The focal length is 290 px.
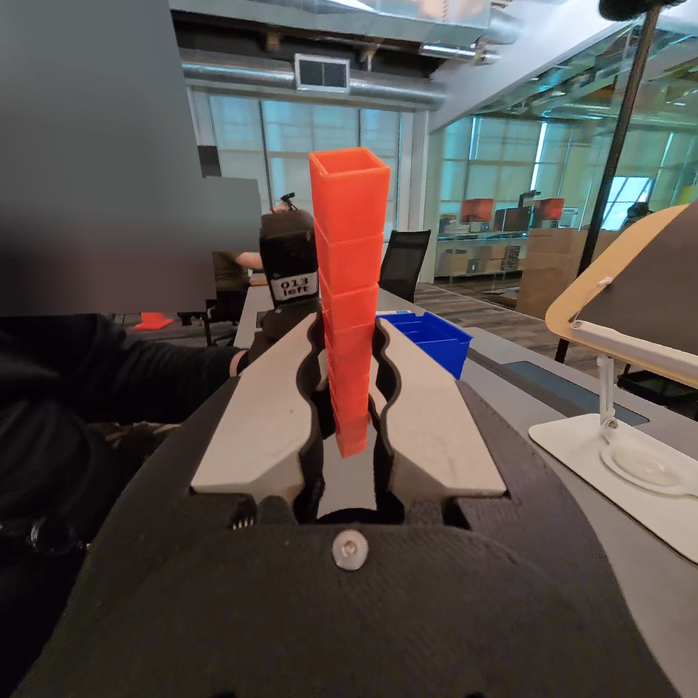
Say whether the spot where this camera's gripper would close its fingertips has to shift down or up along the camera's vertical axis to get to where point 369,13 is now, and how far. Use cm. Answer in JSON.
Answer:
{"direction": "up", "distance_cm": 294.7}

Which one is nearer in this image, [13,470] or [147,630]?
[147,630]

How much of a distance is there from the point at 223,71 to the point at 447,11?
2.562 metres

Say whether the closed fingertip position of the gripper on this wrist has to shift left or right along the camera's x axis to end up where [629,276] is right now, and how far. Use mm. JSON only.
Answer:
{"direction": "right", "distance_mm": 376}

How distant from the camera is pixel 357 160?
9.5cm

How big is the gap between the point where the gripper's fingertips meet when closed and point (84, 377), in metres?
0.380

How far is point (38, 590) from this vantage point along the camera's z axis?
0.669ft

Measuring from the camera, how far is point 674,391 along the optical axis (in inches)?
64.58

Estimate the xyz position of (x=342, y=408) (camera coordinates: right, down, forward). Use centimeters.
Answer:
(-0.4, 3.4, 16.7)

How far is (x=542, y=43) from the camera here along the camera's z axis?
9.192 ft

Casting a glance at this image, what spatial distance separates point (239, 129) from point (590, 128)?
18.069ft

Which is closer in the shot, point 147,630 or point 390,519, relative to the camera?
point 147,630

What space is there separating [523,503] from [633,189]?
596.8 cm

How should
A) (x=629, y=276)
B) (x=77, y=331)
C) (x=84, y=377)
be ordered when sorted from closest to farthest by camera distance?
1. (x=77, y=331)
2. (x=84, y=377)
3. (x=629, y=276)

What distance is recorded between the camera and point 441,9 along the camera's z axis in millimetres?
2696

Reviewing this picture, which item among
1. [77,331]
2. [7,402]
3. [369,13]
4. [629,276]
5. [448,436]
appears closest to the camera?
[448,436]

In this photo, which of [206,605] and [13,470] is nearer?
[206,605]

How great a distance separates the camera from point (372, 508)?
342 millimetres

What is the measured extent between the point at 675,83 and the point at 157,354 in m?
5.940

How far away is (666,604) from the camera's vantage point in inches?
9.74

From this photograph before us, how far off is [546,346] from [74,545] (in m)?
3.048

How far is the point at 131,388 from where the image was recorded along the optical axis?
0.384 m

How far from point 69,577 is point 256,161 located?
5475 mm

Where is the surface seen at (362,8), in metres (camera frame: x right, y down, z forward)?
(0.115, -2.958, 2.542)

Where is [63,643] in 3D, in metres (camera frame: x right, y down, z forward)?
(-0.041, 0.043, 0.043)

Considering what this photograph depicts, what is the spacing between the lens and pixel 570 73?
355.6 cm

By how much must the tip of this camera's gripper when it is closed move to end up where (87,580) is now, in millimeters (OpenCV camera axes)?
(-44, 54, -103)
